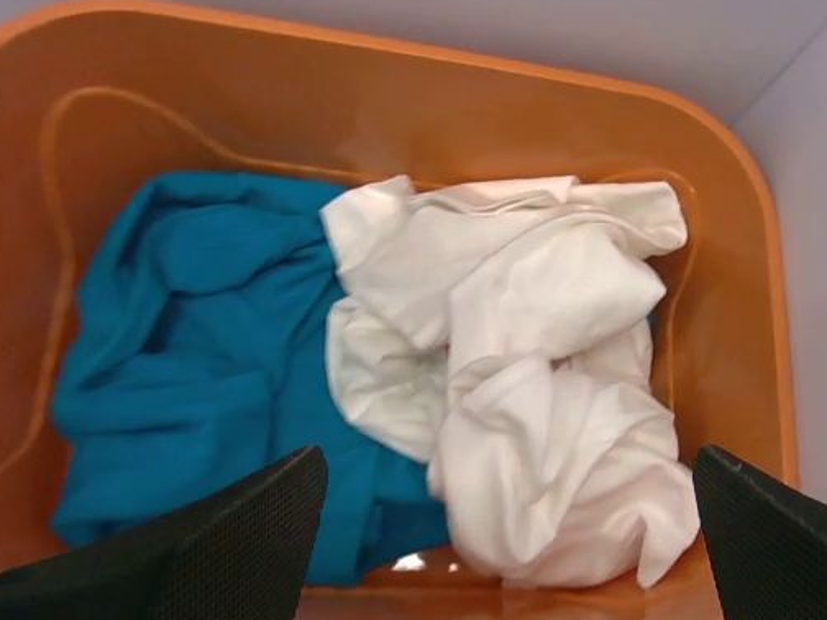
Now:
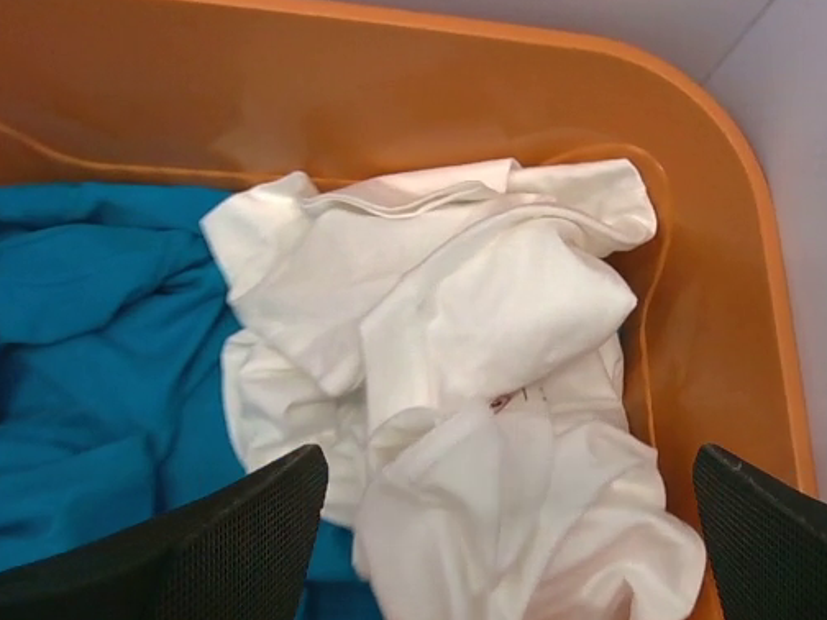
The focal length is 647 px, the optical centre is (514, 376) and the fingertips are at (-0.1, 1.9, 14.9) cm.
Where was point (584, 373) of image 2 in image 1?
[619, 352]
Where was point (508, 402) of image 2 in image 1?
[556, 368]
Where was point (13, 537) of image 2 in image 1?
[171, 433]
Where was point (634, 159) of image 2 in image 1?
[672, 183]
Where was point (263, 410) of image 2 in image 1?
[361, 360]
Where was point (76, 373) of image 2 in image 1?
[219, 319]
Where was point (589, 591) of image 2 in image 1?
[610, 526]
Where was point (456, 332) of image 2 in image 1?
[522, 304]
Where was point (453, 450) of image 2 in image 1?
[517, 386]
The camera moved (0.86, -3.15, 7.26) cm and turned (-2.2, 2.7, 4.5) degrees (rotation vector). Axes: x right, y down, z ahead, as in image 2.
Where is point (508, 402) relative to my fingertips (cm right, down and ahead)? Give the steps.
Same point in image 1: (556, 368)
Lens distortion: small
Corrected for the turn = (556, 368) rotated by (2.2, -2.7, -4.5) degrees = (524, 341)
Disparity in y = 341 - 402 = -61 px
Pixels from centre = 341 - 376 = -35 px
Depth = (focal length × move down - pixels from centre × move ahead) / disparity = (647 × (-3.15) - (-35) × 7.26) / (-61) = (-2038.05 - (-254.1)) / (-61) = -1783.95 / (-61) = 29.2 cm
Right of the camera = (x - centre x) × depth / focal length = (508 - 514) × 29.2 / 647 = -0.3 cm
Down from the camera = (y - centre y) × depth / focal length = (402 - 376) × 29.2 / 647 = 1.2 cm
From the fingertips = (right, down, depth) - fingertips = (-0.3, 1.2, 29.2) - (-0.1, 1.9, 14.9) = (-0.2, -0.7, 14.3) cm
If I closed now, would that point be between the fingertips? no
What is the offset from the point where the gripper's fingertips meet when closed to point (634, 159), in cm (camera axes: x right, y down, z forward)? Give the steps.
Same point in image 1: (672, 183)
Lens distortion: small
Corrected for the turn = (672, 183) rotated by (2.2, -2.7, -4.5) degrees = (625, 147)
Disparity in y = 147 - 159 = -12 px
Pixels from centre = 147 - 376 = -229 px
Depth = (focal length × move down - pixels from centre × move ahead) / disparity = (647 × (-3.15) - (-229) × 7.26) / (-12) = (-2038.05 - (-1662.54)) / (-12) = -375.51 / (-12) = 31.3 cm
Right of the camera = (x - centre x) × depth / focal length = (634 - 514) × 31.3 / 647 = 5.8 cm
Down from the camera = (y - centre y) × depth / focal length = (159 - 376) × 31.3 / 647 = -10.5 cm
From the fingertips = (right, down, depth) - fingertips = (5.8, -10.5, 31.3) - (-0.1, 1.9, 14.9) = (5.9, -12.4, 16.4) cm
If I closed now, would that point be between the fingertips? no
